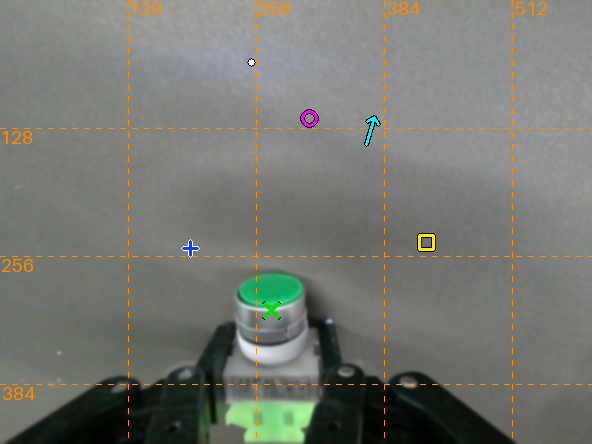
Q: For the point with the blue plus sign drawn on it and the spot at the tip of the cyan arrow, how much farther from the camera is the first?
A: Just about 2.3 centimetres.
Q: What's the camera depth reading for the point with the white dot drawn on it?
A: It's 12.4 centimetres away.
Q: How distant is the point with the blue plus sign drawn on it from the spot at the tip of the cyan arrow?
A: Around 8.9 centimetres.
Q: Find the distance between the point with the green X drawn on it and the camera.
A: It's about 12.8 centimetres away.
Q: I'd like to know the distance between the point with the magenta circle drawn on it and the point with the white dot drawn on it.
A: About 2.8 centimetres.
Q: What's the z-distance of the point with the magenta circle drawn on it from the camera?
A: Maybe 12.9 centimetres.
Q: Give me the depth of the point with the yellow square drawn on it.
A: It's 14.0 centimetres away.
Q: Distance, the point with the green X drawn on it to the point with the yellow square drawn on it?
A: I'd say 6.5 centimetres.
